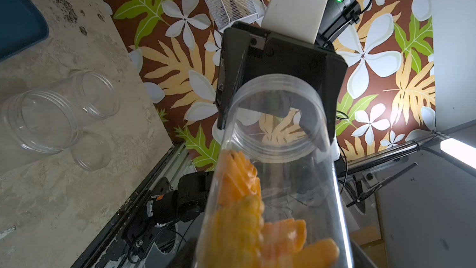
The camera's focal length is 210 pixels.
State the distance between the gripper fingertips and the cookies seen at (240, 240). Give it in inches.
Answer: 1.4 in
